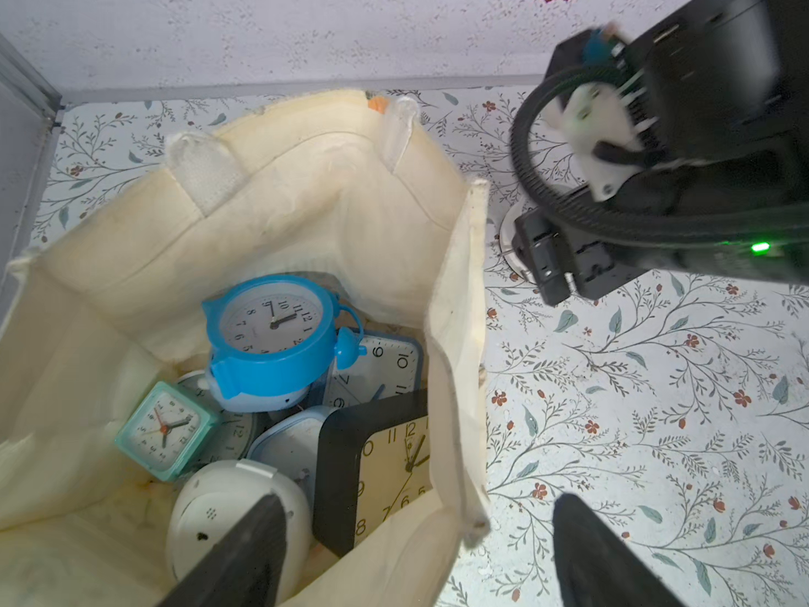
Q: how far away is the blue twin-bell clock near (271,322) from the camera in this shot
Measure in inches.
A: 11.9 in
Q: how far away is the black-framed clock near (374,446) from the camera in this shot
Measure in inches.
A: 10.3 in
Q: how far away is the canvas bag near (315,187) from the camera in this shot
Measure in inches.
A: 9.5 in
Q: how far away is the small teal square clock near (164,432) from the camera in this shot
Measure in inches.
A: 12.2 in
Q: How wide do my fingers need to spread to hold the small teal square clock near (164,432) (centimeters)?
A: 6.1 cm
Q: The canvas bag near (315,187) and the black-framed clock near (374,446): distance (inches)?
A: 6.8 in
